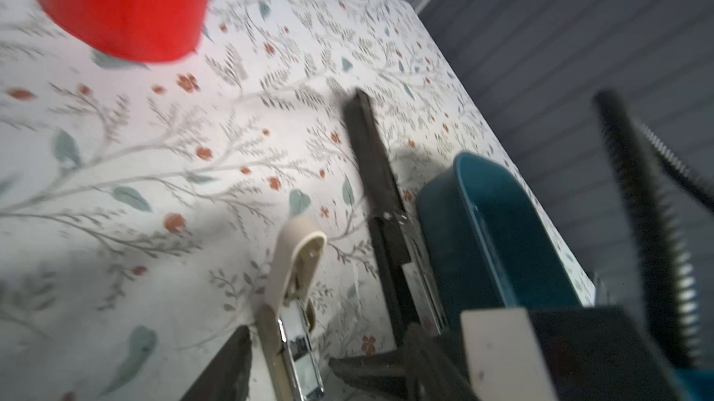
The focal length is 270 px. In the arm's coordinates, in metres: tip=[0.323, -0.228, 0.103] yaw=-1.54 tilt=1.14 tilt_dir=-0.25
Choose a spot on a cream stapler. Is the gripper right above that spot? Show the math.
Cream stapler: at (295, 320)
Spot straight below the gripper: (243, 360)
Error right in the picture ≈ 0.024 m
Error up in the picture ≈ 0.019 m
Picture right, in the arm's axes = (cos(yaw), sin(yaw)) = (cos(-1.54), sin(-1.54)) = (0.031, -1.000)
Picture up, in the arm's axes = (-sin(yaw), cos(yaw)) = (1.000, 0.031)
Move = error right · picture right + error up · picture up = 0.024 · (0.031, -1.000) + 0.019 · (1.000, 0.031) = (0.020, -0.023) m
Target = tip + move = (0.323, -0.228) + (0.020, -0.023) = (0.343, -0.251) m
Distance to move = √(0.020² + (-0.023)²) = 0.030 m
Lined up (within 0.02 m)? 0.030 ≥ 0.02, so no
